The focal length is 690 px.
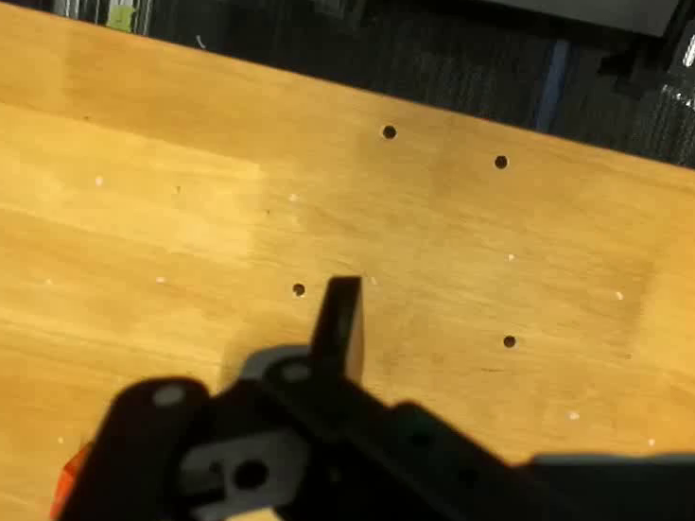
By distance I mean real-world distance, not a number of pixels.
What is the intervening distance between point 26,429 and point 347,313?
52.2 centimetres

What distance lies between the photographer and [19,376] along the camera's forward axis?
1.871ft

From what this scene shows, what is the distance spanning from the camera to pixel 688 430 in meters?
0.48

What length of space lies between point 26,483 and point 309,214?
0.32 metres

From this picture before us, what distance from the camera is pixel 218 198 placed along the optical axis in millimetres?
509

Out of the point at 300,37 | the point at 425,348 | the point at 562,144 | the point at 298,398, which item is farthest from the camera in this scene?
the point at 300,37

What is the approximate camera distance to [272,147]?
1.625 feet

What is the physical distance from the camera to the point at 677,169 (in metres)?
0.45

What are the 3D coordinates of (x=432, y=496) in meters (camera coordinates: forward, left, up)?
(0.080, -0.010, -0.027)

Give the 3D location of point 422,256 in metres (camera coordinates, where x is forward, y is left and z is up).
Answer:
(0.489, -0.053, 0.003)

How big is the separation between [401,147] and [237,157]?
11.6 centimetres

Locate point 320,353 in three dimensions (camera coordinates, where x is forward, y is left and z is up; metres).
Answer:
(0.124, 0.005, -0.016)

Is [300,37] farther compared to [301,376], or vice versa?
[300,37]

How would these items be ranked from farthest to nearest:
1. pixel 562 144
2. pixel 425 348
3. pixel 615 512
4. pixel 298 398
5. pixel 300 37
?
pixel 300 37 → pixel 425 348 → pixel 562 144 → pixel 298 398 → pixel 615 512

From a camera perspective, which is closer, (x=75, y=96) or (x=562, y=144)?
(x=562, y=144)

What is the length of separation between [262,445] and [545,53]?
124.6cm

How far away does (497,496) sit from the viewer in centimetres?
7.8

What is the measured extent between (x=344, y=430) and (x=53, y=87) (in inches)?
19.30

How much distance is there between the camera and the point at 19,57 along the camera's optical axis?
51.5cm

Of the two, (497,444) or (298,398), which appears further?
(497,444)

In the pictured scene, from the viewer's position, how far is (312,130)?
0.49m

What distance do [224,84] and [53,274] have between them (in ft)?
0.64

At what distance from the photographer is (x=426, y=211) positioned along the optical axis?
48.4cm
